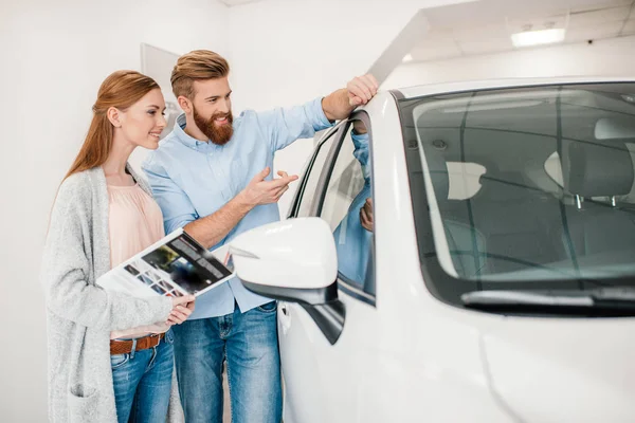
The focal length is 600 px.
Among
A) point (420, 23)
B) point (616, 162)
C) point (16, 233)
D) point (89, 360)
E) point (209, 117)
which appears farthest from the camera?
point (420, 23)

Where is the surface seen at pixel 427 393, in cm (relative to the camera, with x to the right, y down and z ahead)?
(15, 26, 84)

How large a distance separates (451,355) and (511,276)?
200mm

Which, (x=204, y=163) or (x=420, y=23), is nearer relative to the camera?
(x=204, y=163)

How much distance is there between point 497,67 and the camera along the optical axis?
1074 centimetres

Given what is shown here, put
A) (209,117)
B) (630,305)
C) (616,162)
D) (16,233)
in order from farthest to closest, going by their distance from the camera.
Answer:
(16,233)
(209,117)
(616,162)
(630,305)

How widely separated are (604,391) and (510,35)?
9.56m

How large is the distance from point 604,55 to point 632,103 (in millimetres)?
10349

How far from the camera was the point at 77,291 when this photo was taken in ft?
4.84

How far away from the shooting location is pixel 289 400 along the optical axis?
1.60 m

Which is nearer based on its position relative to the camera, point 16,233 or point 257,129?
point 257,129

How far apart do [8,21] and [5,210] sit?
103 cm

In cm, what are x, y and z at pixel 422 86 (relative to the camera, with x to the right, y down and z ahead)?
(25, -30, 143)

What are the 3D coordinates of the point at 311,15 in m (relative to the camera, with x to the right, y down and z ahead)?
(-0.06, -1.95, 5.93)

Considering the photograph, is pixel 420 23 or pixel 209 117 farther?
pixel 420 23

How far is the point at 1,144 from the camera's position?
315 cm

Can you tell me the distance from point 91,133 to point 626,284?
1.40 m

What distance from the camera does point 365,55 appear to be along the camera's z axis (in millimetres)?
5730

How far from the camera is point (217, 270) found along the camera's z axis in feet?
5.01

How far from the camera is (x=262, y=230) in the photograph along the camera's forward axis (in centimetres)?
109

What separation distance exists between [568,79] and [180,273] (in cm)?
108

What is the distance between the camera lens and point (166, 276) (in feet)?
5.07

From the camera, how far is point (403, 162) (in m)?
1.12
